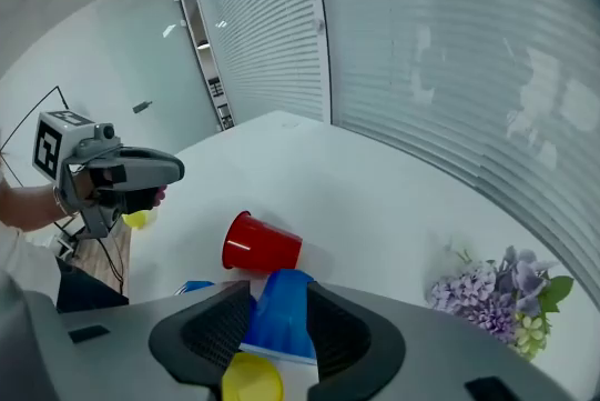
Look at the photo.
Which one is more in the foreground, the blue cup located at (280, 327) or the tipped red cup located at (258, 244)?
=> The blue cup.
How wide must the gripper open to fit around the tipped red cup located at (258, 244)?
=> 7.7 centimeters.
